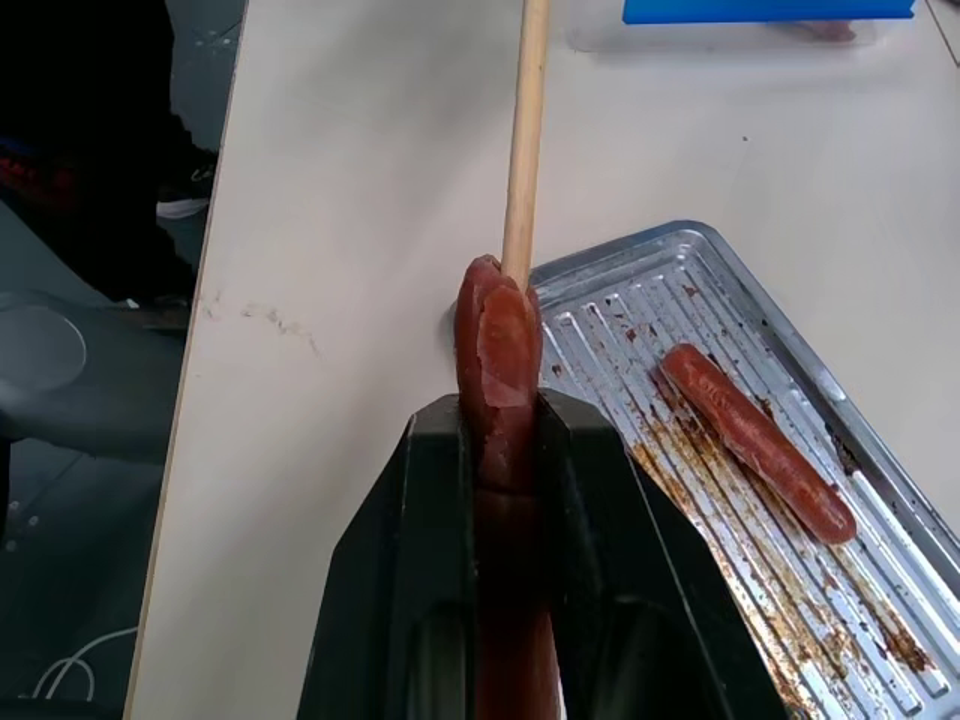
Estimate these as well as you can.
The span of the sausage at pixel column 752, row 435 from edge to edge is 1.8 centimetres.
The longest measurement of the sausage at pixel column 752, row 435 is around 9.2 centimetres.
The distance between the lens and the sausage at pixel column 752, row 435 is 22.0 centimetres.
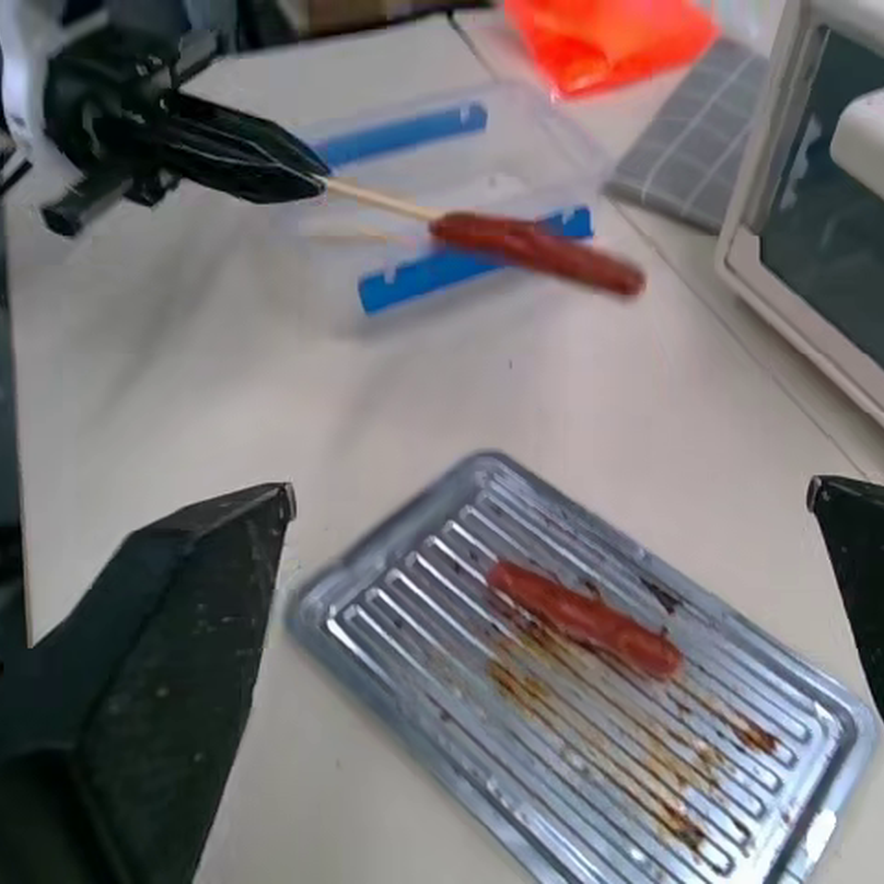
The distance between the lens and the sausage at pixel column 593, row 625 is 31.2 centimetres.
